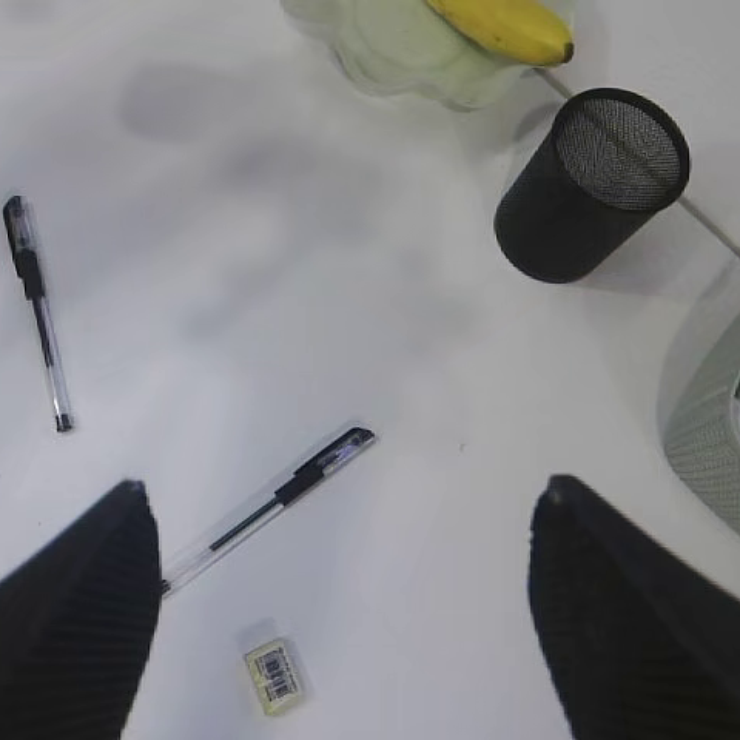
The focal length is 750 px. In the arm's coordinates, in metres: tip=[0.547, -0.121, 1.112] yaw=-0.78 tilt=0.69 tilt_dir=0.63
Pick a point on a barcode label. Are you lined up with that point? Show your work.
Barcode label: at (273, 676)
Spot straight below the gripper: (257, 527)
Gap right in the picture ≈ 0.009 m
Gap up in the picture ≈ -0.075 m
Picture right, in the arm's axes = (cos(yaw), sin(yaw)) = (cos(-0.78), sin(-0.78)) = (0.711, -0.703)
Picture up, in the arm's axes = (-sin(yaw), cos(yaw)) = (0.703, 0.711)
Move = gap right × picture right + gap up × picture up = 0.009 × (0.711, -0.703) + (-0.075) × (0.703, 0.711) = (-0.046, -0.060) m
New position = tip + move = (0.547, -0.121) + (-0.046, -0.060) = (0.501, -0.181) m
Length of the move = √((-0.046)² + (-0.060)²) = 0.076 m
Lined up (within 0.02 m)? 0.076 ≥ 0.02, so no
